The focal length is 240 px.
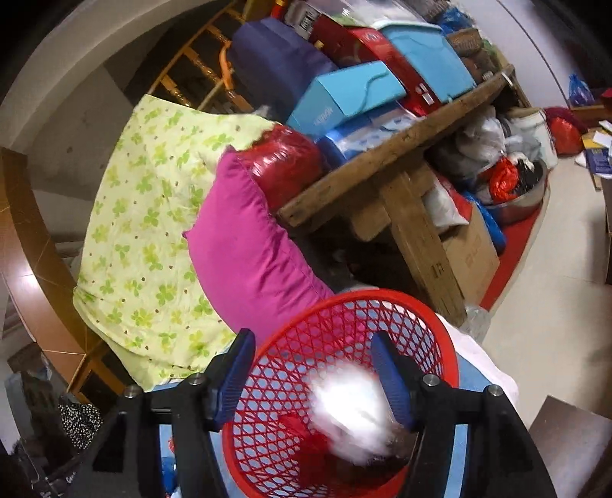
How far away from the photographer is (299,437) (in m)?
0.244

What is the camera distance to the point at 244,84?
53.3 cm

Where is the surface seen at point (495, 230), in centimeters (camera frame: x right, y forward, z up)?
(72.2, 69.7, 15.9)

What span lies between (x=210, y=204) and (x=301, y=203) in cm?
15.2

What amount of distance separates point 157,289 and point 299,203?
0.999 m

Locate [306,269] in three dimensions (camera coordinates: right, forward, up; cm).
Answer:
(-0.6, 36.4, 0.2)

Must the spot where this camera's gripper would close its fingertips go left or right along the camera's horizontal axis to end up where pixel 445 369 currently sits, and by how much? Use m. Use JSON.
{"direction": "right", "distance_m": 0.093}

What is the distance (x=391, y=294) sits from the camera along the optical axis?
0.230m

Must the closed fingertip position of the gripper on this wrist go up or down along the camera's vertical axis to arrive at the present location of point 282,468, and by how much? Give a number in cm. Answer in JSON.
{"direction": "down", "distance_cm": 18.6}

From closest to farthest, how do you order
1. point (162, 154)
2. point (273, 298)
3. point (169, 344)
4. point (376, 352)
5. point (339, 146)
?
point (376, 352) → point (273, 298) → point (339, 146) → point (162, 154) → point (169, 344)

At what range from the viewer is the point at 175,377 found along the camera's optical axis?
0.788 m

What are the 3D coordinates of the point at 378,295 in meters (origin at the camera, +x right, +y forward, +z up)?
(0.072, 0.242, -0.026)

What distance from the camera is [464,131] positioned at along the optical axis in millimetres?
671

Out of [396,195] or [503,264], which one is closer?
[396,195]

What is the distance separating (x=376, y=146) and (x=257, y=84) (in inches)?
16.56

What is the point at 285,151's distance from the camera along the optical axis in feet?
1.332

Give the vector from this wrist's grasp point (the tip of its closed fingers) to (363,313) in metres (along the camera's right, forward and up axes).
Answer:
(0.063, 0.143, -0.014)

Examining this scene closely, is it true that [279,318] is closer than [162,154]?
Yes

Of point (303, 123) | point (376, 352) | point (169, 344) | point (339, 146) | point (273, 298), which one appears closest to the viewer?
point (376, 352)

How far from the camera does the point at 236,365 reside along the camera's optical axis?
0.294 ft

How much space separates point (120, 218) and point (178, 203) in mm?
525

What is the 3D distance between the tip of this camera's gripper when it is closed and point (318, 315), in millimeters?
164

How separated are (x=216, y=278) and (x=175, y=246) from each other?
0.779 meters

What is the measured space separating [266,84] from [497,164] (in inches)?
37.83

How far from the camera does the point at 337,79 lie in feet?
1.203

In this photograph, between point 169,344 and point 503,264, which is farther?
point 169,344

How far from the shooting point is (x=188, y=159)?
0.669 m
